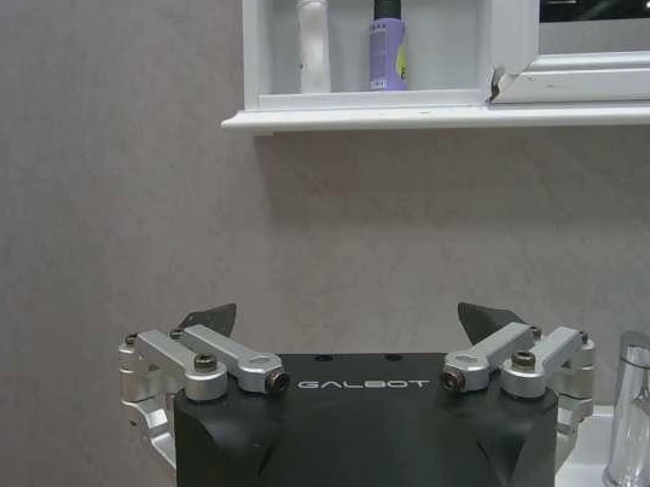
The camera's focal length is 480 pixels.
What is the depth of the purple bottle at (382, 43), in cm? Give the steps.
Real size ≈ 4.1 cm
Edges: (370, 43), (404, 43)
Apparent size = 404 − 370 = 34 px
Distance from the camera = focal length × real size ÷ apparent size = 480 × 4.1 ÷ 34 = 57.9 cm
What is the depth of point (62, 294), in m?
0.731
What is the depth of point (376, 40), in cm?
58.3
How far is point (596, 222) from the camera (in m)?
0.612
